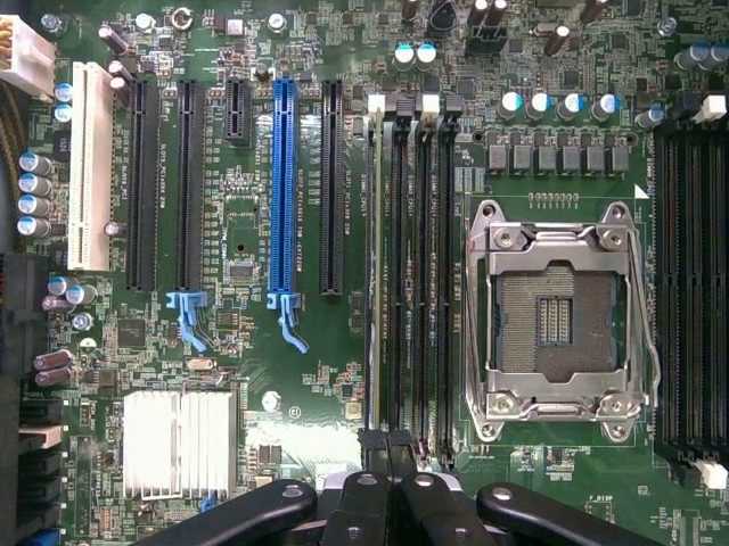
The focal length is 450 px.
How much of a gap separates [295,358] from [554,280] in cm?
11.7

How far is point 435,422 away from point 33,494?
174 millimetres

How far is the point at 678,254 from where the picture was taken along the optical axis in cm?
19.6

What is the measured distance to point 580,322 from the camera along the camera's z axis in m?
0.19

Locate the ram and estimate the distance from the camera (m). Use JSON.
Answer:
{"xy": [374, 262], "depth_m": 0.195}

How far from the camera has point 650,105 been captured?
0.20 m

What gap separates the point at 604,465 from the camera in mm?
194

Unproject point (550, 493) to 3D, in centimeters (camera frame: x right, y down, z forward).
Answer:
(8.2, 9.4, 19.5)

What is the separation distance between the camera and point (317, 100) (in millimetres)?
200

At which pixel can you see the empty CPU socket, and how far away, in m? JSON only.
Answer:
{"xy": [559, 324], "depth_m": 0.193}

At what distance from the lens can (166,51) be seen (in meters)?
0.20

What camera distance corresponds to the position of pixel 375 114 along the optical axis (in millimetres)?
182

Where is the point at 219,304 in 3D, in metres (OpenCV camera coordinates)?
(-0.064, 0.011, 0.197)

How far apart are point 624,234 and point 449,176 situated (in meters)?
0.08

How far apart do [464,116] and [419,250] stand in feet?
0.21

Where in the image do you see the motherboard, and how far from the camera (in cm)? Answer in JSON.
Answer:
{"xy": [239, 375], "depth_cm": 19.6}

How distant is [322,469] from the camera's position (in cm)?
19.5
